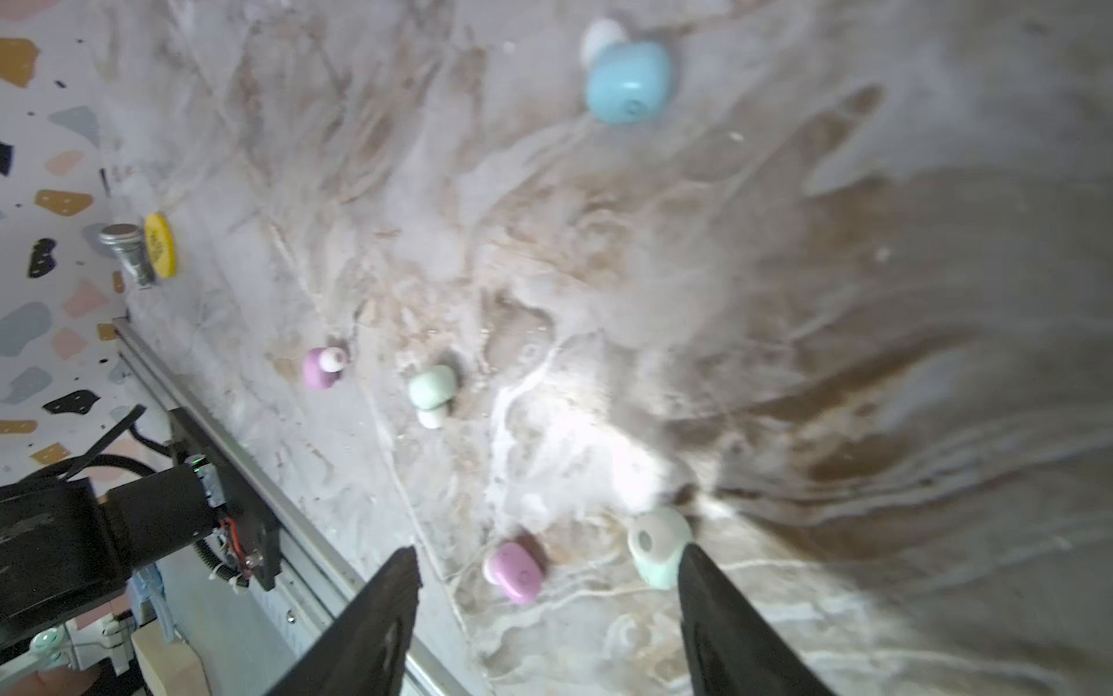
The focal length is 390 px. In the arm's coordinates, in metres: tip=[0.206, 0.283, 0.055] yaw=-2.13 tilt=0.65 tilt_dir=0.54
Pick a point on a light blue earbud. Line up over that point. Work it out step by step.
Light blue earbud: at (632, 68)
Spot straight below the gripper: (621, 490)
Gap right in the image ≈ 0.006 m
Gap up in the image ≈ 0.110 m
Image right, in the arm's axes = (cos(yaw), sin(yaw)) = (cos(-2.13), sin(-2.13)) = (-0.531, -0.848)
Image up, in the arm's axes = (-sin(yaw), cos(yaw)) = (0.848, -0.531)
Move = gap right × image right + gap up × image up = 0.006 × (-0.531, -0.848) + 0.110 × (0.848, -0.531) = (0.090, -0.063) m
Goal = tip + move = (0.206, 0.283) + (0.090, -0.063) = (0.296, 0.220) m
Distance to move = √(0.090² + (-0.063)²) = 0.110 m
Lined up to begin with (within 0.02 m)? 0.110 ≥ 0.02, so no
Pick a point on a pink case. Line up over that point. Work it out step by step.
Pink case: at (512, 569)
Spot straight below the gripper: (621, 490)
Gap right in the image ≈ -0.038 m
Gap up in the image ≈ -0.038 m
Image right, in the arm's axes = (cos(yaw), sin(yaw)) = (cos(-2.13), sin(-2.13)) = (-0.531, -0.848)
Image up, in the arm's axes = (-sin(yaw), cos(yaw)) = (0.848, -0.531)
Move = gap right × image right + gap up × image up = -0.038 × (-0.531, -0.848) + (-0.038) × (0.848, -0.531) = (-0.012, 0.052) m
Goal = tip + move = (0.206, 0.283) + (-0.012, 0.052) = (0.194, 0.335) m
Distance to move = √((-0.012)² + 0.052²) = 0.053 m
Lined up to begin with (within 0.02 m)? 0.053 ≥ 0.02, so no
